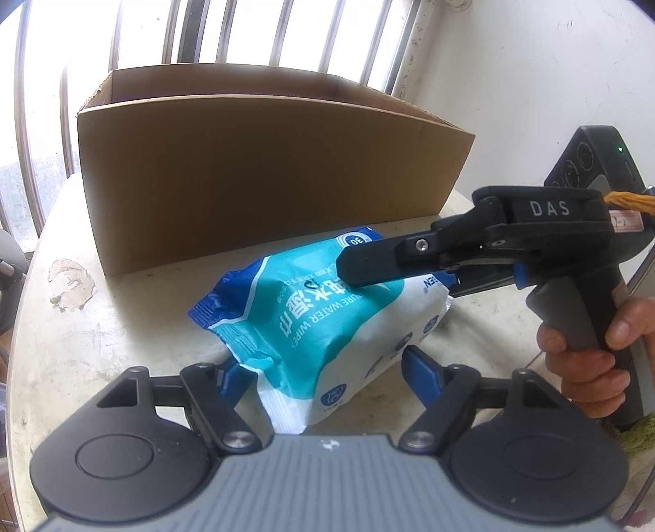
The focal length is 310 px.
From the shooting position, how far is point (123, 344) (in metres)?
0.150

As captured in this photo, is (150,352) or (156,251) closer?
(150,352)

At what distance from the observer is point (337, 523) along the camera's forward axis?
0.125 ft

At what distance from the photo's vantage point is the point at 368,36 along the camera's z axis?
2.109 feet

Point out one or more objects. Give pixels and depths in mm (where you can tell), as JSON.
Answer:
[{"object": "barred window", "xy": [245, 37]}, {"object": "worn white table", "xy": [102, 335], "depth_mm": 149}, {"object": "white wall", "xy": [532, 82], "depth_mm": 525}, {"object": "open cardboard box", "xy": [262, 175], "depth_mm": 216}]

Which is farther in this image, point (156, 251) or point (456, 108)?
point (456, 108)

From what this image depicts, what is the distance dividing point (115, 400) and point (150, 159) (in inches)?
5.80

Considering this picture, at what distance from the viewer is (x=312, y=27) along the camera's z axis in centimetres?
57.6

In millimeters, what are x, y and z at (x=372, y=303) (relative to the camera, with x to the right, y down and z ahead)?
(19, 10, 129)

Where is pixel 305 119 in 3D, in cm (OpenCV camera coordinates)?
(-1.7, -11.6, 20.2)

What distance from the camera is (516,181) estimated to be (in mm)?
666

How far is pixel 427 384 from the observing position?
0.109 meters

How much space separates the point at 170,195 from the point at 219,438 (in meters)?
0.173

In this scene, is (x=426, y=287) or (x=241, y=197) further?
(x=241, y=197)

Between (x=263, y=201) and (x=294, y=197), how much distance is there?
28 mm

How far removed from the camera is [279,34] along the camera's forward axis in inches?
21.82

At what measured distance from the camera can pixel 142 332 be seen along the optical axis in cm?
16.0

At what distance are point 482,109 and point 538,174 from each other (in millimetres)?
246
